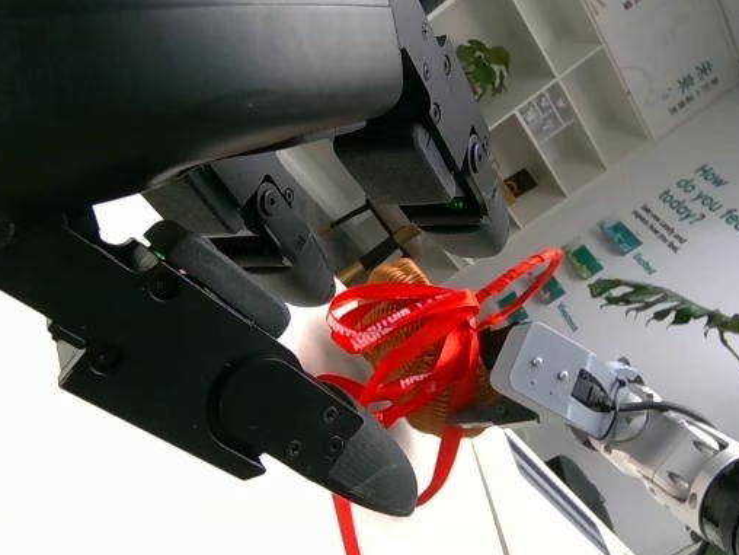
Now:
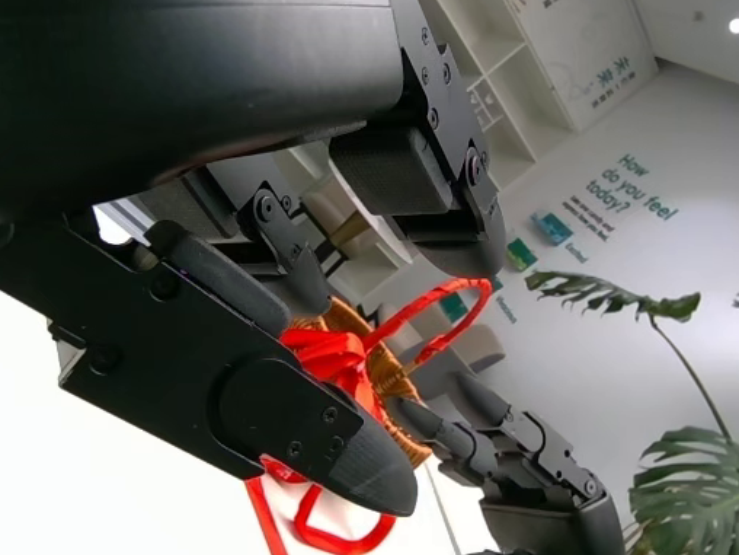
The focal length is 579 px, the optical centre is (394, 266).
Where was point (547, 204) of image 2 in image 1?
[616, 212]
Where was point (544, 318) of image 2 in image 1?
[607, 327]
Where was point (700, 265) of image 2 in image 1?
out of view
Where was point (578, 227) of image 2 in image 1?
[647, 237]
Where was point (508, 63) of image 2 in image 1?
[582, 66]
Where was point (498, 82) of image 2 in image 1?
[571, 85]
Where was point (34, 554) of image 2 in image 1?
[121, 475]
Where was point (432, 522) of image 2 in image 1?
[478, 509]
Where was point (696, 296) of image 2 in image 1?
out of view
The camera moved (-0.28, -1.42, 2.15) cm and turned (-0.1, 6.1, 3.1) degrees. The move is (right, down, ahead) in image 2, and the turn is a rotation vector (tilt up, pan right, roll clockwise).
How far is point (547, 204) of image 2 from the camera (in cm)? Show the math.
Same point in image 1: (616, 212)
Lens distortion: small
Without the rotation = (616, 212) rotated by (0.1, -6.1, -3.1) degrees = (545, 203)
Disparity in x = 545 - 547 = -2 px, too small to triangulate
Estimated depth ≈ 396.5 cm
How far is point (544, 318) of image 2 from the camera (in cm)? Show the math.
Same point in image 1: (607, 327)
Lens distortion: small
Without the rotation = (607, 327) rotated by (0.1, -6.1, -3.1) degrees = (542, 314)
Disparity in y = 314 - 318 = -4 px, too small to triangulate
Estimated depth ≈ 344.1 cm
